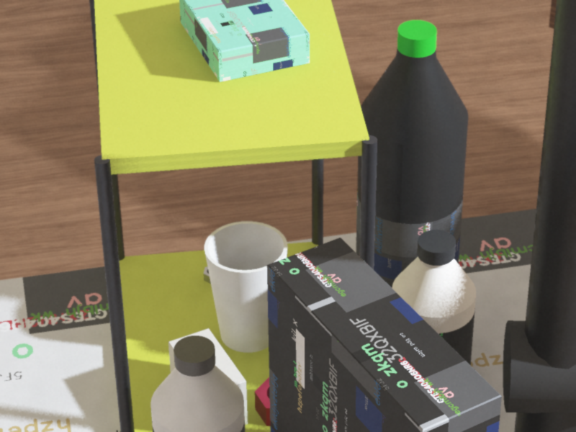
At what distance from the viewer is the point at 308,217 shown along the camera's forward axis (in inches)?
116.47

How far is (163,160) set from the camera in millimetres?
1142

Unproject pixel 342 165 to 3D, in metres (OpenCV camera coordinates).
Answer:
(0.102, -0.095, 3.086)

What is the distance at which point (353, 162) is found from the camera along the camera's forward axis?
3093mm

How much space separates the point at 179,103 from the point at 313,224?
0.370m

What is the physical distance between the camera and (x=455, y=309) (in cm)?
130.8

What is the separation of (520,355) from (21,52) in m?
2.449

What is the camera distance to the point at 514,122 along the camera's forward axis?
319.4 centimetres

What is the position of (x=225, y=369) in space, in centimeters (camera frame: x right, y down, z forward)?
(-5.1, 12.5, 133.9)

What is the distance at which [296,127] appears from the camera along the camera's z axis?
116.5 centimetres

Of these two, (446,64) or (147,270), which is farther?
(446,64)

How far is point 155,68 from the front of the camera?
1230 millimetres

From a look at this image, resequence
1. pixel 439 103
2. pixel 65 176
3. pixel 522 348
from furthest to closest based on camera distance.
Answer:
1. pixel 65 176
2. pixel 439 103
3. pixel 522 348

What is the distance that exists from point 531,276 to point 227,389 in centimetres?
25.0

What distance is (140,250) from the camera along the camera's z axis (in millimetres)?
2884

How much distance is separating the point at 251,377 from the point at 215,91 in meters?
0.304

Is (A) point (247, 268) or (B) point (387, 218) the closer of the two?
(B) point (387, 218)

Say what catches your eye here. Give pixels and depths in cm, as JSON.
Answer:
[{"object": "box", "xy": [245, 35], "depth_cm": 121.5}]
